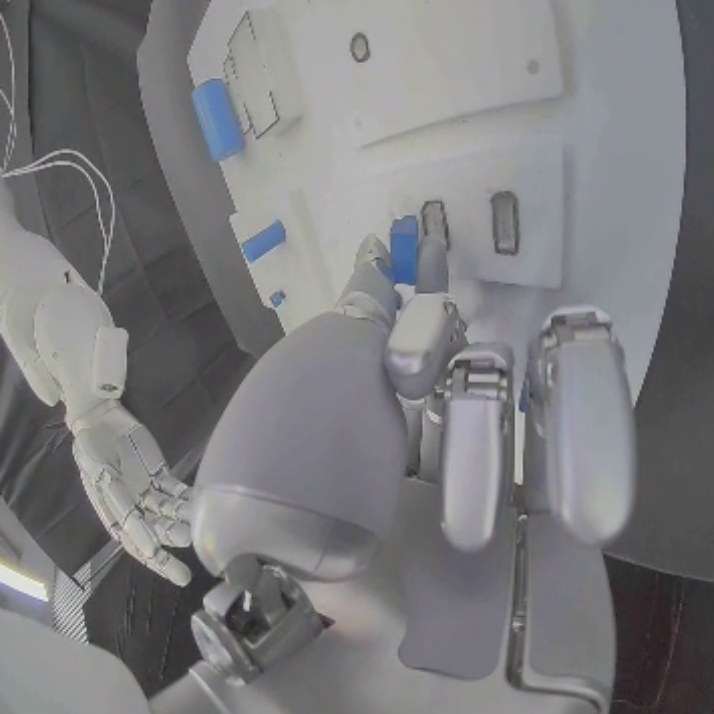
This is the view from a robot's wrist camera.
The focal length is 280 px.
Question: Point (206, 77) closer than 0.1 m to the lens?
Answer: No

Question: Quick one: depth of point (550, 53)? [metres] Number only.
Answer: 0.055

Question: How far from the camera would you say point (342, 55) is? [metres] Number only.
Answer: 0.108

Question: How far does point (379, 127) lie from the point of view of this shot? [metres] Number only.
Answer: 0.118

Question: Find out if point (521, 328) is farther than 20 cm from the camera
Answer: No

